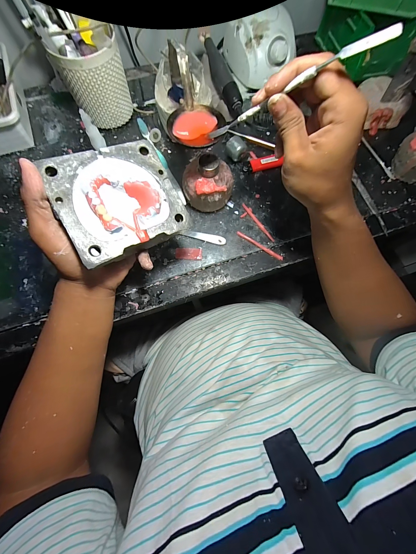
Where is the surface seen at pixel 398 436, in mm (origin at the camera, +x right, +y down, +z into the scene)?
(152, 128, 177)

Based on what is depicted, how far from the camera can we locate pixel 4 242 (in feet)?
1.08

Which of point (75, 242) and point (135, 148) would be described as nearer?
point (75, 242)

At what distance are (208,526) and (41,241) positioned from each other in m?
0.28

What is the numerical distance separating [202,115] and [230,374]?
1.091 ft

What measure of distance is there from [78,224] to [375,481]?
0.32 meters

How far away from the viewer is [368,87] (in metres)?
0.39

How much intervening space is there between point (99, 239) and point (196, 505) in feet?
0.81

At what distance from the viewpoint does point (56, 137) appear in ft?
1.27

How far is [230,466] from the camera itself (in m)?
0.20

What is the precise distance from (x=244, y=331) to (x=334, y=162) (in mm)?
231

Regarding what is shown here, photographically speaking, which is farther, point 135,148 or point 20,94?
point 20,94

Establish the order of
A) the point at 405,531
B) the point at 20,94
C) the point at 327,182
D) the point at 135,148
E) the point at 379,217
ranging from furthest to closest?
the point at 20,94
the point at 379,217
the point at 135,148
the point at 327,182
the point at 405,531

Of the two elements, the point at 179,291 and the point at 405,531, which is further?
the point at 179,291

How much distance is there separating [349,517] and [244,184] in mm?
389

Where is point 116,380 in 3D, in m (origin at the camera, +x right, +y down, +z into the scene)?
(-0.194, 0.221, 0.470)

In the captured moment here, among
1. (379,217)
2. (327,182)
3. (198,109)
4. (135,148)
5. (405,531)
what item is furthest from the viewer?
(379,217)

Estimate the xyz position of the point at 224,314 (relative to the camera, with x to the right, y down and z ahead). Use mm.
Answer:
(27, 62, 369)

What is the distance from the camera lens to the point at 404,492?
0.483 feet

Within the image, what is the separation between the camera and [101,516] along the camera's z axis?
0.23 metres

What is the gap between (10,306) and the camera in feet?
0.99

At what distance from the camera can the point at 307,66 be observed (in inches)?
7.15

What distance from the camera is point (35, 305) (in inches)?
12.03
